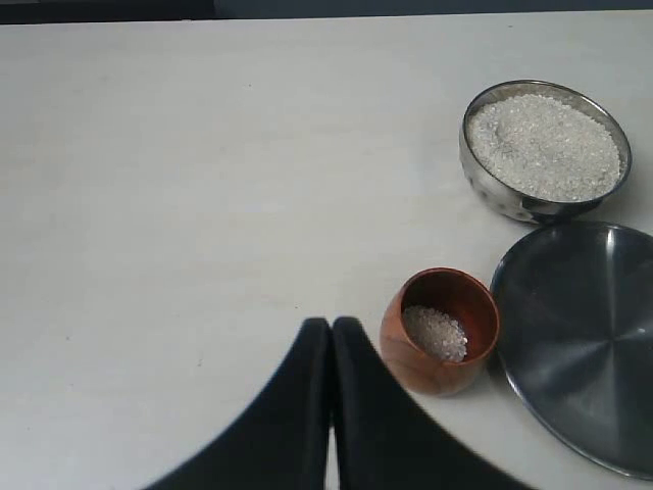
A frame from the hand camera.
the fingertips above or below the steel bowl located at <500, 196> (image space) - below
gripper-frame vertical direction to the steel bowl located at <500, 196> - down
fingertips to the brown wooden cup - 0.253 metres
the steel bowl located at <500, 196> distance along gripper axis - 0.290 metres
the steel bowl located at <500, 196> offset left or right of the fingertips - right by 0.141 metres
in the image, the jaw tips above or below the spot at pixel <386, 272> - below
